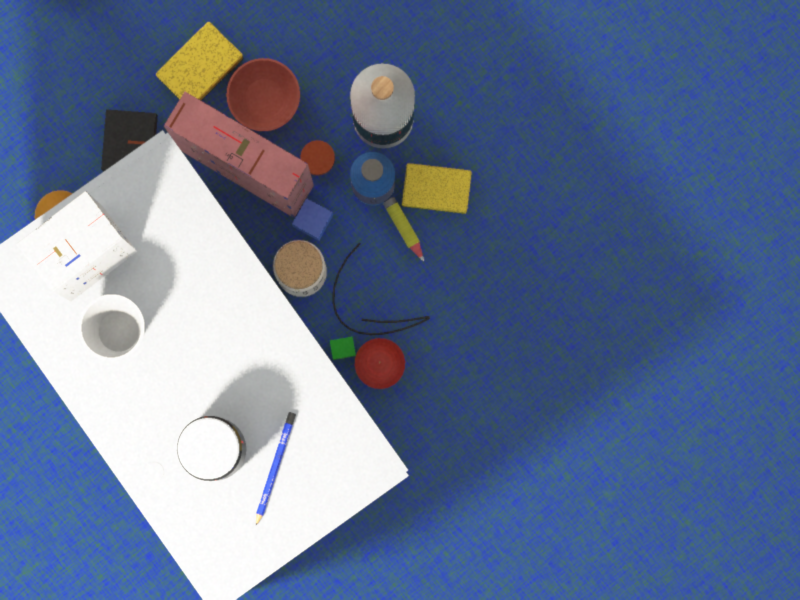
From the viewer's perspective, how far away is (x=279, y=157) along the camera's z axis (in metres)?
3.628

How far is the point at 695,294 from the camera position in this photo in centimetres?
388.9

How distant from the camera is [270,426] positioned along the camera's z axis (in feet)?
10.737

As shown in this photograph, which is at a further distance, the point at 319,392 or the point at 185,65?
the point at 185,65

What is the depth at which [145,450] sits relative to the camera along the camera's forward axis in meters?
3.270

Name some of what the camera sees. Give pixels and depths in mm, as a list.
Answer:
- bottle (372, 178): 3716 mm

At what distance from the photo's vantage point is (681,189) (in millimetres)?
3899

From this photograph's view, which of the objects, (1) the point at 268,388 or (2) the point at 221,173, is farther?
(2) the point at 221,173

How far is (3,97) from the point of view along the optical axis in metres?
3.906

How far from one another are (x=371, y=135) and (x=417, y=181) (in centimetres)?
12.9

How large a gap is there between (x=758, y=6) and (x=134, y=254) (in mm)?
1120

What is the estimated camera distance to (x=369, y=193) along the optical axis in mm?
3764

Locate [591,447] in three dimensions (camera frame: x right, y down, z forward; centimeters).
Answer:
(27.6, 21.3, 387.4)

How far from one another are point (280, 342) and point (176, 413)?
153mm

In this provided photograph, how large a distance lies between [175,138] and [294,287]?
0.870 ft

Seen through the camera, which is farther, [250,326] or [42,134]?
[42,134]

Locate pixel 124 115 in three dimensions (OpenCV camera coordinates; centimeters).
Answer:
(-39.7, -26.6, 387.4)

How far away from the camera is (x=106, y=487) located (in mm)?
3869
